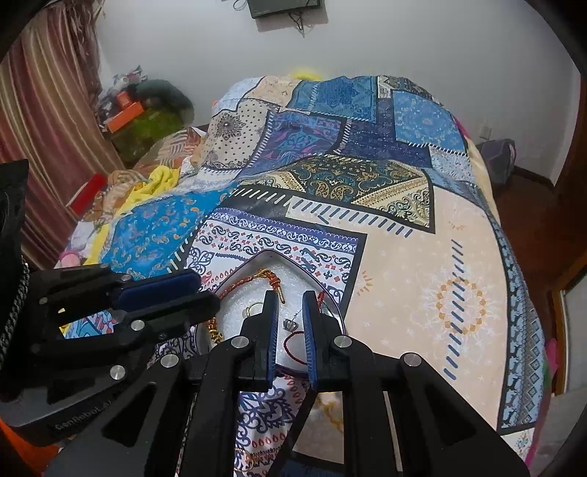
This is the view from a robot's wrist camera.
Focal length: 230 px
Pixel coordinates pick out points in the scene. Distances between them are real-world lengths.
1. Distance from the spot at (389, 151) to the spot at (358, 241)? Round it.
Roughly 14 inches.
2. In this photo, does the spot at (358, 241) lie less than 3 inches from the point the shot was taken from? Answer yes or no.
No.
3. Quick one: depth of the spot at (389, 151)? Round it.
Roughly 17 inches.
4. What is the Euclidean distance between the spot at (312, 403) and the spot at (452, 313)? Round it.
Roughly 5 inches.
5. Which of the spot at (295, 60) and the spot at (452, 313) is at the greater distance from the camera?
The spot at (295, 60).
6. How far off is the spot at (355, 151) from whoever took this picture? Round it.
Roughly 17 inches.
